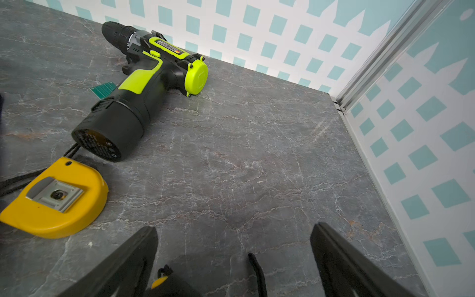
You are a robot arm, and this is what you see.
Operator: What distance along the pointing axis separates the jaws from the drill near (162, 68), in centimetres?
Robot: About 19.1 cm, forward only.
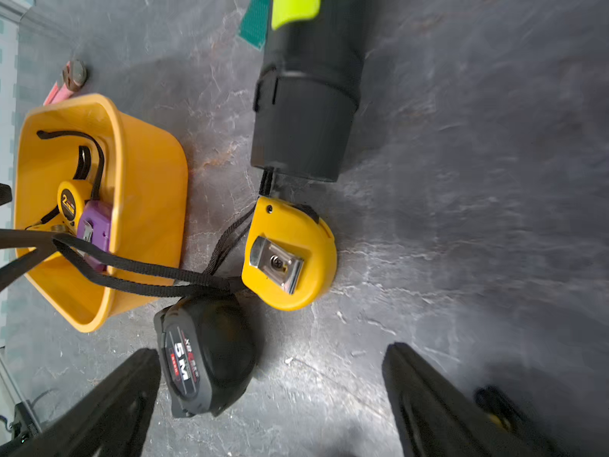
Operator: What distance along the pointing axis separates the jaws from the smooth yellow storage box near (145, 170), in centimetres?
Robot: About 11.4 cm, forward only.
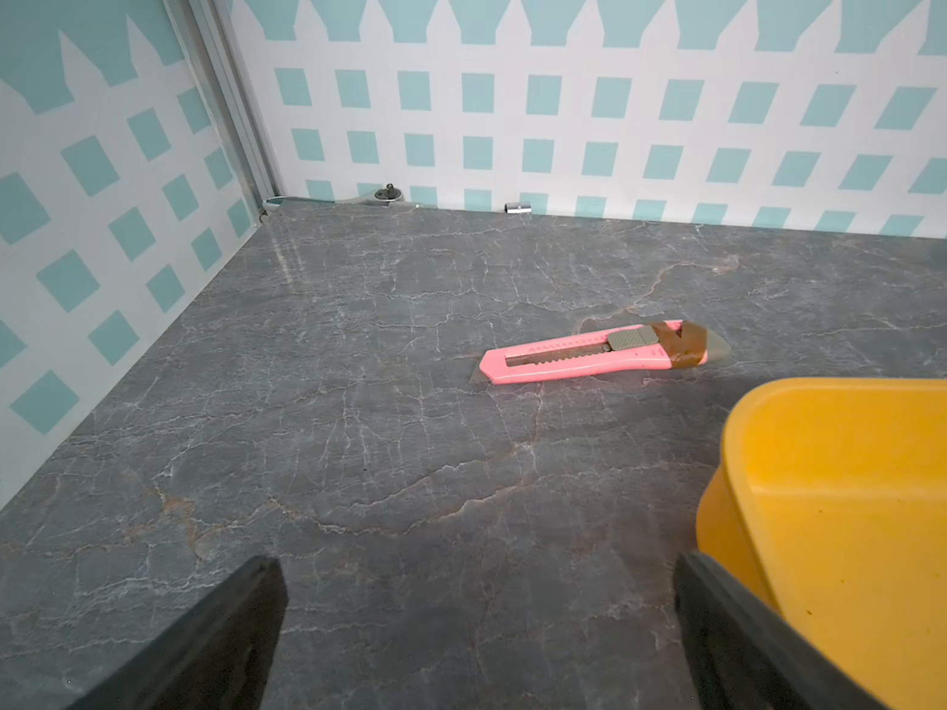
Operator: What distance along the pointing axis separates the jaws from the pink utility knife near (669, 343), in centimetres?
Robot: About 17.0 cm, forward only.
